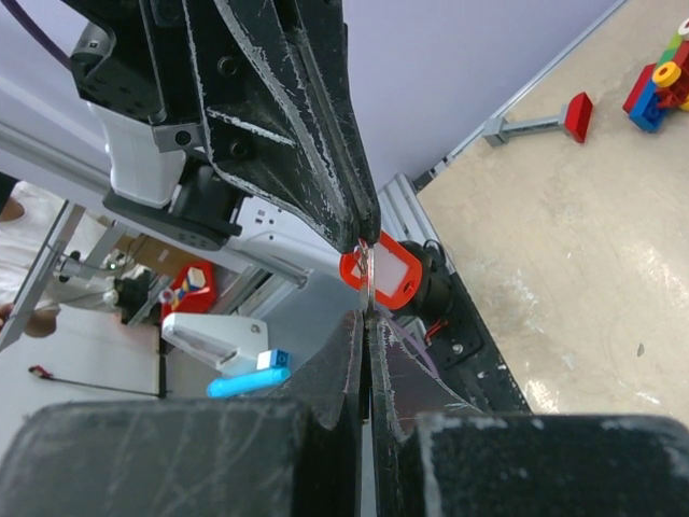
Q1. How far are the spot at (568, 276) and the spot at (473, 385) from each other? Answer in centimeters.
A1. 18.8cm

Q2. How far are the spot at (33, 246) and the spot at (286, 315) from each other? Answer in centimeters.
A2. 98.1cm

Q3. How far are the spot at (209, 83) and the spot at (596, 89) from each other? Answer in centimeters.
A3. 65.8cm

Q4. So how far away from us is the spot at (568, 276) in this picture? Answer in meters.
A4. 0.576m

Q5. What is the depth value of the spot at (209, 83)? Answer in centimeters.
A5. 16.8cm

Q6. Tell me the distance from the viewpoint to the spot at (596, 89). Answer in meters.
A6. 0.650m

